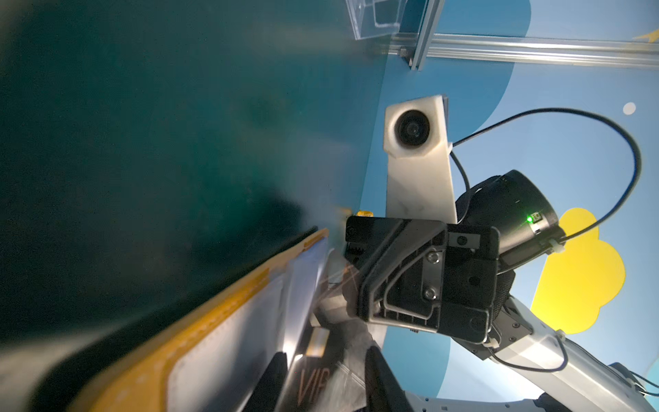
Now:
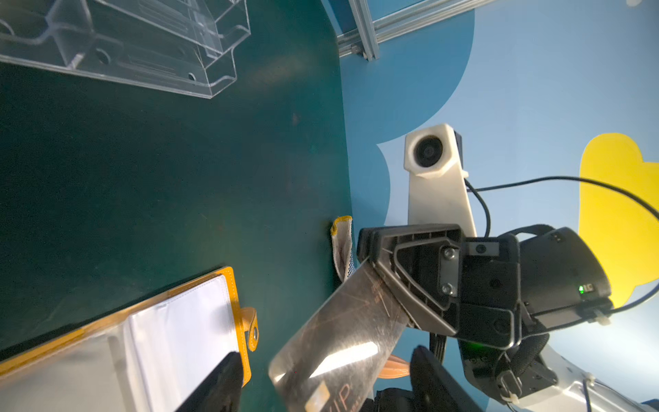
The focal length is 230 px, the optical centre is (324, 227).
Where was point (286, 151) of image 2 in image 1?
[359, 126]
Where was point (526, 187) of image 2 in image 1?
hidden
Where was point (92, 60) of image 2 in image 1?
out of view
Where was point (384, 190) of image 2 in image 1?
hidden
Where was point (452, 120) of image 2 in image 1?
[470, 153]
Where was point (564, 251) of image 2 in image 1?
moved
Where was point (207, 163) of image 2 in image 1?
[340, 107]
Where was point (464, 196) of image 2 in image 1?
moved
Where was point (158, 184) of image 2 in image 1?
[323, 110]
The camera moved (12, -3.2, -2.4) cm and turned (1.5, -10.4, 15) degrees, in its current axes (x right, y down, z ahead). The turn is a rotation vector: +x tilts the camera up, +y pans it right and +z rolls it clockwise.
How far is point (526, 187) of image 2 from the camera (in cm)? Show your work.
Match in image 1: hidden, so can't triangulate
Depth by eye ≈ 54.1 cm
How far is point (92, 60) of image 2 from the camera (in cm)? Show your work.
Match in image 1: out of view, so can't triangulate
Depth by eye ≈ 12.5 cm
